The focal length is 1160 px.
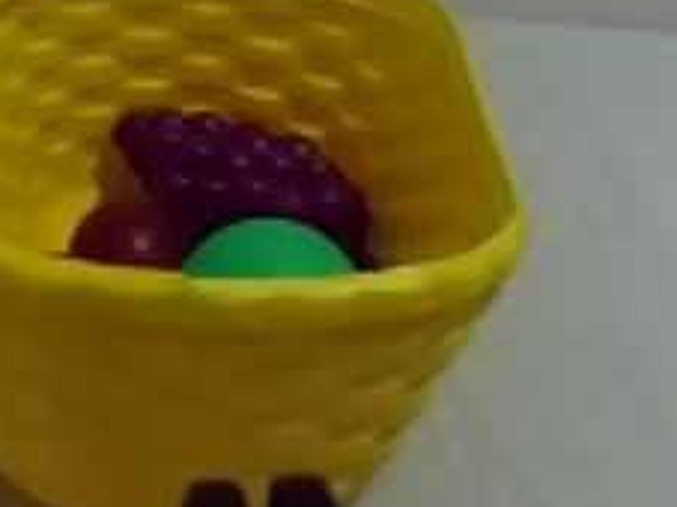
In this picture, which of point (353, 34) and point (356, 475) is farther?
point (353, 34)

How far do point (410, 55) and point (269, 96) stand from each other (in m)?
0.069

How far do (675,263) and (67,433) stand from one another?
0.297 meters

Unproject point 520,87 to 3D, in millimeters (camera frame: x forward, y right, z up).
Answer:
(638, 102, 92)

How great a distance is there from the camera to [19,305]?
0.291 meters

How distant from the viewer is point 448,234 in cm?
39.6

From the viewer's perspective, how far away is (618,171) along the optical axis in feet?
1.870

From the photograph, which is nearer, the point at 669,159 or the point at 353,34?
the point at 353,34

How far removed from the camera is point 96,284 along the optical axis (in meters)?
0.283

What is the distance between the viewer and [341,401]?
0.322m

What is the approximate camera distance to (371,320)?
0.994 feet

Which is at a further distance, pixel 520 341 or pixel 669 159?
pixel 669 159

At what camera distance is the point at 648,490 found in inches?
15.45

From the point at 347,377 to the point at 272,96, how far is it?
0.208 m

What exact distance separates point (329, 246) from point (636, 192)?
0.707ft

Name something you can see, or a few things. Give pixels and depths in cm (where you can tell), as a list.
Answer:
- yellow basket [183, 395]: 30.7 cm
- pear [272, 252]
- small red fruit [132, 237]

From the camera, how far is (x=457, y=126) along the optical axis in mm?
409

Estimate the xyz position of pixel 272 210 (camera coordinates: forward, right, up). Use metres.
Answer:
(0.441, -0.025, 0.016)
